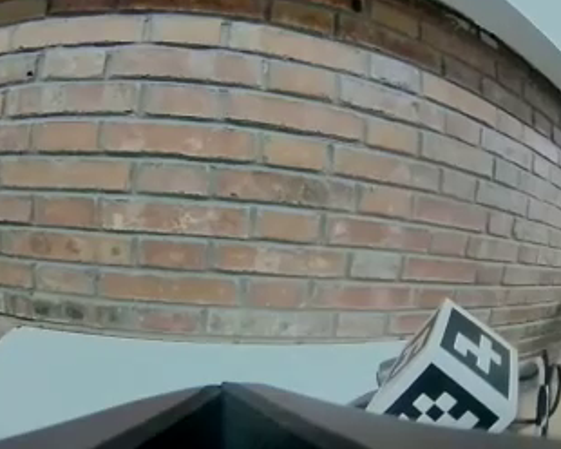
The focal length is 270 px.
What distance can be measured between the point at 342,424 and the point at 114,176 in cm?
41.8

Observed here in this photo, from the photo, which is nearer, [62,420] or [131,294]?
[62,420]

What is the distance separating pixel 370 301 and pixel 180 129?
45.6 cm

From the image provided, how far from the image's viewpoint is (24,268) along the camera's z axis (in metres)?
0.329

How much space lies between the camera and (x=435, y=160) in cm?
52.2

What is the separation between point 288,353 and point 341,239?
0.722ft

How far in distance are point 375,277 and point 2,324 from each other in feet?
2.352

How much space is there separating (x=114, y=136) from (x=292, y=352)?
1.525 feet

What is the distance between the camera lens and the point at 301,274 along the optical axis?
0.470 metres

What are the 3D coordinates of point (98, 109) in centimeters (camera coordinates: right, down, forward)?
(-26.5, -18.3, 34.2)

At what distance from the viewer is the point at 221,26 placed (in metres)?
0.379

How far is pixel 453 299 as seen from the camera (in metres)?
0.596

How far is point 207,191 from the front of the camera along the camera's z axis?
40.5 cm

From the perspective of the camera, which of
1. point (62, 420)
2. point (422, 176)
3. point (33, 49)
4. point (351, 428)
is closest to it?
point (351, 428)

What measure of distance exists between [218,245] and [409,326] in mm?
450

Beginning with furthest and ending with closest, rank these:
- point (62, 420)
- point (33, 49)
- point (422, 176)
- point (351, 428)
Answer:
1. point (422, 176)
2. point (33, 49)
3. point (62, 420)
4. point (351, 428)

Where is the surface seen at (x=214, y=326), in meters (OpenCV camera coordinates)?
(-0.109, 0.176, 0.438)

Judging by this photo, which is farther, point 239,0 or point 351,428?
point 239,0

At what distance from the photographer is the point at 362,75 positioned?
0.456 meters

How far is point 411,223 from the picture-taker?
1.719 ft

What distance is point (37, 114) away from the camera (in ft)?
1.020

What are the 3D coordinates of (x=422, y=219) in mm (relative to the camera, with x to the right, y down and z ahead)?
(279, -12, 531)

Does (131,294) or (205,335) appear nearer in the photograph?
(131,294)
